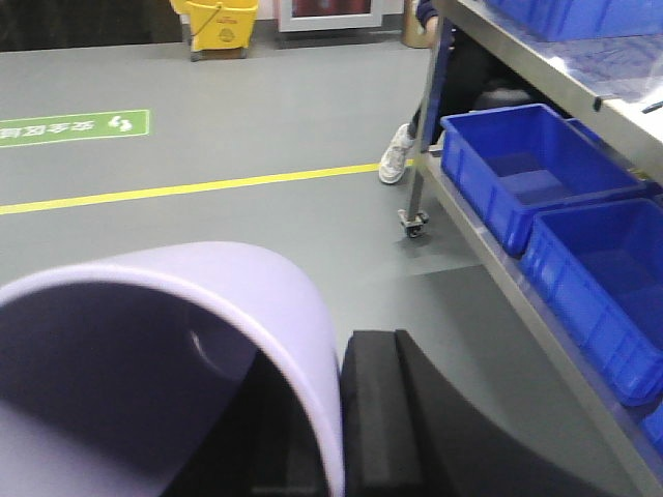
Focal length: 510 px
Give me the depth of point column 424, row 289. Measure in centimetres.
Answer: About 173.4cm.
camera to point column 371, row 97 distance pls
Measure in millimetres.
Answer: Depth: 2870mm.
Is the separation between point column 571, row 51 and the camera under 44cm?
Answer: nope
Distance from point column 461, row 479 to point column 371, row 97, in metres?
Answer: Best guess: 2.919m.
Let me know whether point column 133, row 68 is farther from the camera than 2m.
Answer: yep
